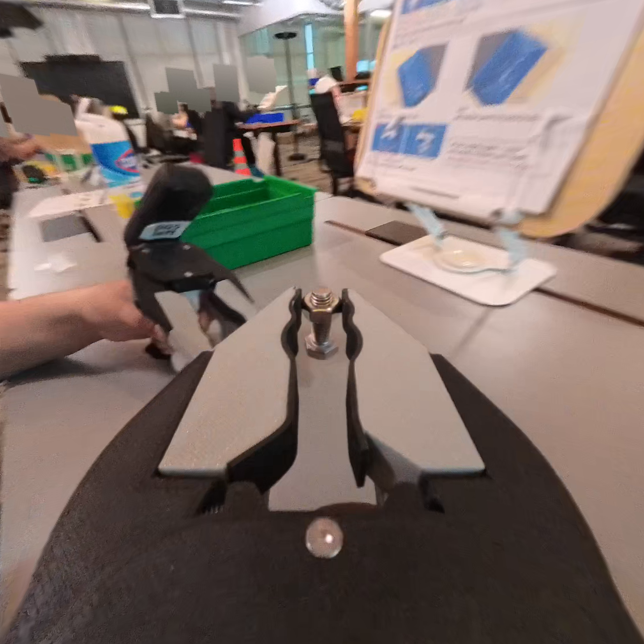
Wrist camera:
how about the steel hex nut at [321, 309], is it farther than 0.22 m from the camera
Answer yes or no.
no
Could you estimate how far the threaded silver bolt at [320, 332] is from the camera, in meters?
0.145 m
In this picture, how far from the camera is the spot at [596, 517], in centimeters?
20.8 cm
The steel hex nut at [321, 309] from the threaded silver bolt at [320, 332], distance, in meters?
0.014 m
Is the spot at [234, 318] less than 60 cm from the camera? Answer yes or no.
yes
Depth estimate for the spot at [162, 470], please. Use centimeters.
6.3 cm
